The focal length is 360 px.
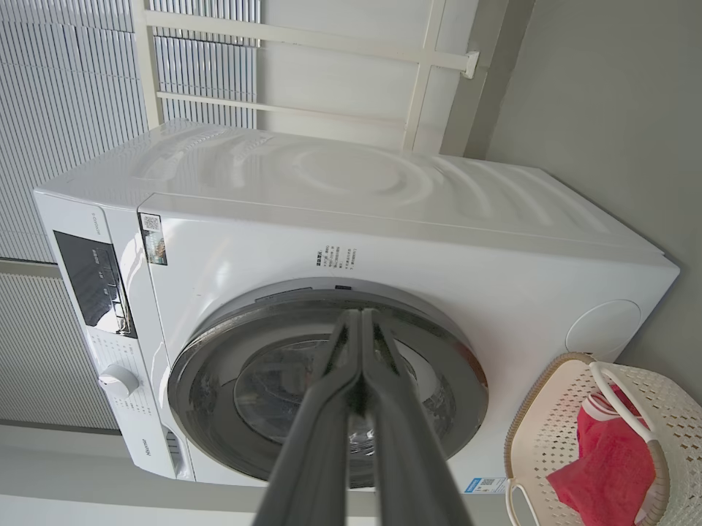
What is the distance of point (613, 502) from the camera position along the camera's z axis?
1.212 feet

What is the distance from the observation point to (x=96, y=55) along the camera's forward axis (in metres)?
1.288

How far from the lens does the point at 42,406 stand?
1.939 m

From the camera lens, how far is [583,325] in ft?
1.667

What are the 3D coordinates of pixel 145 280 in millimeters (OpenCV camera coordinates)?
(-265, 22, 453)

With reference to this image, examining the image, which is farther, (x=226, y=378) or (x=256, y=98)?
(x=256, y=98)

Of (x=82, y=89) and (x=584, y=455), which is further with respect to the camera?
(x=82, y=89)

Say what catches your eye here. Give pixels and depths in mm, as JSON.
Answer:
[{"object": "dark control panel", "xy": [94, 281], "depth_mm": 457}, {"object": "round dial", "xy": [117, 380], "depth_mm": 531}]

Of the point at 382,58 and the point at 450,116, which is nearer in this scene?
the point at 382,58

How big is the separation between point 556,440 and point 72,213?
799mm

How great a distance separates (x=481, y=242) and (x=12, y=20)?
1.725 metres

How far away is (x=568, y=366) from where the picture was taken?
51.8cm

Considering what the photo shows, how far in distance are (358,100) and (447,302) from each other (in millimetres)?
1066

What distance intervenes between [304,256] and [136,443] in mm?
534

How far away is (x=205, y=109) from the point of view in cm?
134.5

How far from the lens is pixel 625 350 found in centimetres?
55.7

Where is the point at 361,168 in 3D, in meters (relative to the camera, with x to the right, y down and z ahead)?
(0.017, -0.171, 0.668)

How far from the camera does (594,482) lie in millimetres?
396
